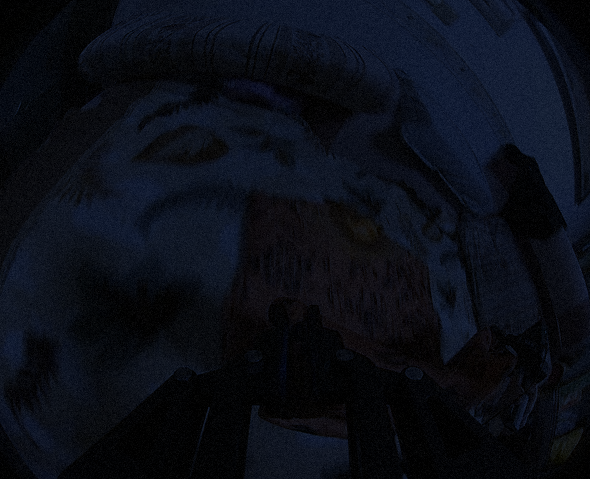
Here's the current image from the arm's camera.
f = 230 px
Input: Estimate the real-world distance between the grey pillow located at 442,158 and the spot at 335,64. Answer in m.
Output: 0.433 m
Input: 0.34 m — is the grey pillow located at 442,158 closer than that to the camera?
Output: nope
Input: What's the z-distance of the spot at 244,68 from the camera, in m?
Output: 0.322 m
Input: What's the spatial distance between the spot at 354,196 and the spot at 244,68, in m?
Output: 0.381 m
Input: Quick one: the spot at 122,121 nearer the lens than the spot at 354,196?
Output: yep
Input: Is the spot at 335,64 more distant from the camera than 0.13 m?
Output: yep
